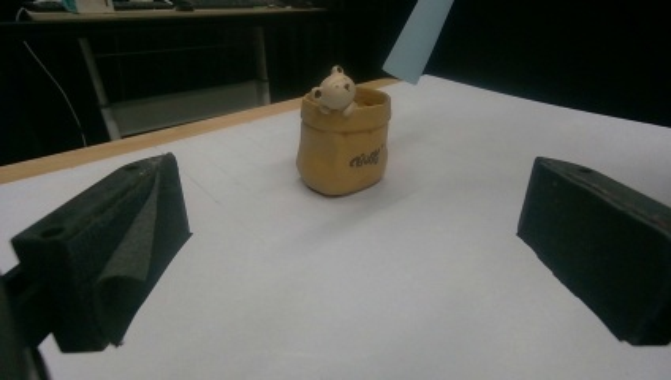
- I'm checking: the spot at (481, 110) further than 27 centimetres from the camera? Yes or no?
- Yes
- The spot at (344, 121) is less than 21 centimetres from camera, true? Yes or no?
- No
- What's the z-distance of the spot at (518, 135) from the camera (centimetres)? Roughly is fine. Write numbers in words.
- Fifty-five centimetres
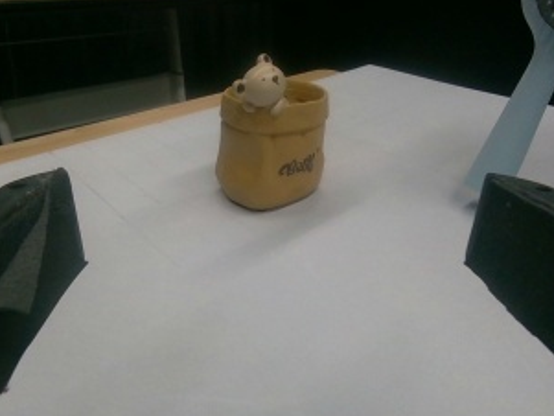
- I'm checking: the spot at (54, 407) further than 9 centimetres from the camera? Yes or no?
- Yes
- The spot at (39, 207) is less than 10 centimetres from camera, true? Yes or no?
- Yes
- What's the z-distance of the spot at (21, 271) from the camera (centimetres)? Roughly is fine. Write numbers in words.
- Seven centimetres
